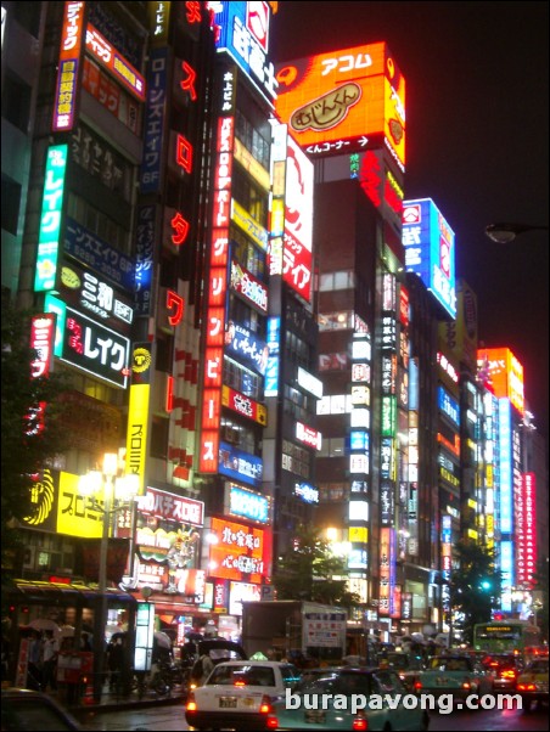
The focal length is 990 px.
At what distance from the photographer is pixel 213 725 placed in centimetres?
1881

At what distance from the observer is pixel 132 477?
117 ft

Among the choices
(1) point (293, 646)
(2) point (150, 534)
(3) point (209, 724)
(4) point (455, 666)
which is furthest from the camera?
(2) point (150, 534)

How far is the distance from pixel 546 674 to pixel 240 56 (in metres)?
41.2

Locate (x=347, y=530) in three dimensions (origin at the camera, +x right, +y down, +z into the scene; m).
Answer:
(5.62, 12.81, 77.12)

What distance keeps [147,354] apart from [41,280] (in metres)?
7.15

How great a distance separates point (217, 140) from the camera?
170 ft

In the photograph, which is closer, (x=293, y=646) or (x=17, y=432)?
(x=17, y=432)

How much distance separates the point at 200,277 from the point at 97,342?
10.0 meters

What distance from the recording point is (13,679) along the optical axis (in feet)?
88.0

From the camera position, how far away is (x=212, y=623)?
5134 centimetres

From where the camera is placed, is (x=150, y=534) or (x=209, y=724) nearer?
(x=209, y=724)

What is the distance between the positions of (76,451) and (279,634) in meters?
11.0

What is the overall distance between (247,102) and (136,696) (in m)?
39.8

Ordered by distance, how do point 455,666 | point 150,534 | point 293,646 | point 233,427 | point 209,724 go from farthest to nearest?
1. point 233,427
2. point 150,534
3. point 293,646
4. point 455,666
5. point 209,724

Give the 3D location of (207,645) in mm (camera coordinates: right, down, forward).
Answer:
(-2160, 8932, 31750)

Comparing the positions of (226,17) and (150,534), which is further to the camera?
(226,17)

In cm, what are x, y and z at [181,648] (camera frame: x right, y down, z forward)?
(-351, 1066, 3741)

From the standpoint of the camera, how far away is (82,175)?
41.1 m

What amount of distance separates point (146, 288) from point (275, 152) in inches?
907

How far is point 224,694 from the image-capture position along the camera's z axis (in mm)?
18875

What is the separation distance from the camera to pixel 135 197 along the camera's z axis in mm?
45031

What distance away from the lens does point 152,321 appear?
43969 millimetres
